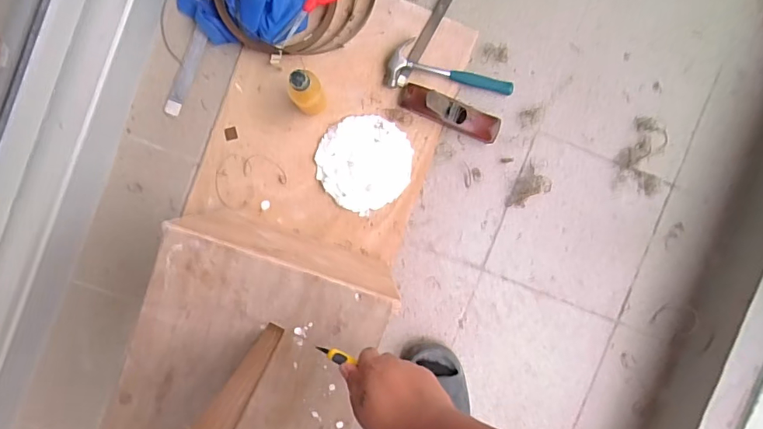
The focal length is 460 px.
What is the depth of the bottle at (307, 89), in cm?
79.5
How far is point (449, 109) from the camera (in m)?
0.851
